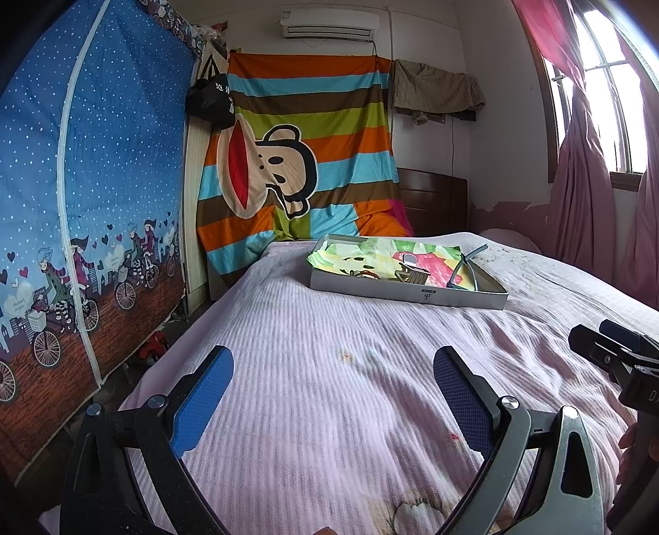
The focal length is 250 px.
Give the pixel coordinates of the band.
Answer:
(464, 267)

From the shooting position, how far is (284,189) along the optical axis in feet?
4.797

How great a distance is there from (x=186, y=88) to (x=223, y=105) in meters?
0.239

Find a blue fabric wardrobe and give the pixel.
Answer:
(82, 185)

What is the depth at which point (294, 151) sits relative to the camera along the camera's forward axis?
4.935 feet

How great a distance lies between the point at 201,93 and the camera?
858 millimetres

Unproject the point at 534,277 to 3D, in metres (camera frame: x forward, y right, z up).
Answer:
(0.441, 0.466, -0.002)

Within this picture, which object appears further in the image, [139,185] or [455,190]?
[455,190]

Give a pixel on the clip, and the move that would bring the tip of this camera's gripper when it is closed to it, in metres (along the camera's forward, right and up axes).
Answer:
(412, 274), offset (0.276, 0.137, 0.039)

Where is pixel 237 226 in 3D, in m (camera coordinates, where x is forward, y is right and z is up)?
(1.296, -0.507, 0.275)

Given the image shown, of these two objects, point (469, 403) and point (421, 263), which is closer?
point (469, 403)

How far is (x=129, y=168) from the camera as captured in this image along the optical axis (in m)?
0.586

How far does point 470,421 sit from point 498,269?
1.847 ft

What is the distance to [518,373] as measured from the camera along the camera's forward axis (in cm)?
21.4

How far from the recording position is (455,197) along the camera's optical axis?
5.764ft

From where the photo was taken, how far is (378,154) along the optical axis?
1.564m

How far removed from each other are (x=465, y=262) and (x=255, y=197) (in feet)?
3.750

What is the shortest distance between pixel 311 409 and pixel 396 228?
1.364m

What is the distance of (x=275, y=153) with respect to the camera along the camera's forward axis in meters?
1.454

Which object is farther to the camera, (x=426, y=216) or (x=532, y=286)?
(x=426, y=216)
